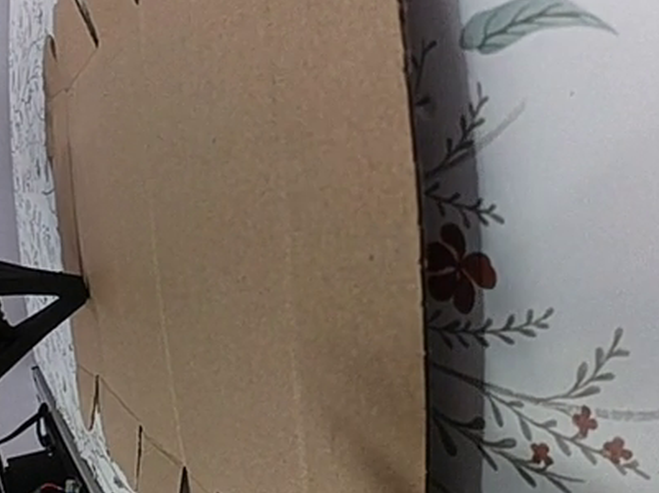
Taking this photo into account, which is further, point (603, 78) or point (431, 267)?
point (431, 267)

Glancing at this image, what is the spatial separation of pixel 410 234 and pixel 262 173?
1.87 inches

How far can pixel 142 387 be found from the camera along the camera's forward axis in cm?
23.1

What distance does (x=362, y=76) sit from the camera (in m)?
0.09

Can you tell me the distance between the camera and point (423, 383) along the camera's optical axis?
87mm

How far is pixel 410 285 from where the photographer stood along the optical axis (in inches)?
3.44

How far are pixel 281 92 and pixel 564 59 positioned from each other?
0.200ft

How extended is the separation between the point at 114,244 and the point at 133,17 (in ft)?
0.33

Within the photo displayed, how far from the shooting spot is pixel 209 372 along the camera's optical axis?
0.16 meters

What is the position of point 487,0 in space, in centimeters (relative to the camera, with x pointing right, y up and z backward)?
(2.3, 3.6, -7.5)

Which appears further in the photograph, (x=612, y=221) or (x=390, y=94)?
(x=390, y=94)

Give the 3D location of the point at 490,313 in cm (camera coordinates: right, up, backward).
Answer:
(2.5, -1.0, -8.3)

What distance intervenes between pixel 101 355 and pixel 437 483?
248mm

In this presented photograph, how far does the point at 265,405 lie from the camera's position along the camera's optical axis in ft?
0.45

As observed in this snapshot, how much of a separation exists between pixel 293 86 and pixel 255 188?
27 millimetres

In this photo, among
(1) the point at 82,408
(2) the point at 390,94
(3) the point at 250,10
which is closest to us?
(2) the point at 390,94

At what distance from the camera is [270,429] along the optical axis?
13.6cm

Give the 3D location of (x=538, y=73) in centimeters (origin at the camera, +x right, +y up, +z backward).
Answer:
(2.9, 2.4, -7.1)

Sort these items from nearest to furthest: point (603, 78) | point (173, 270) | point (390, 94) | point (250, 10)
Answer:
point (603, 78)
point (390, 94)
point (250, 10)
point (173, 270)

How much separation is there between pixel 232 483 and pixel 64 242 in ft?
0.78

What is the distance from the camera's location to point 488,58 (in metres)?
0.08

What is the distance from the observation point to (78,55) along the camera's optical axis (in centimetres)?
26.1

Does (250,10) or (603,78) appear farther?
(250,10)
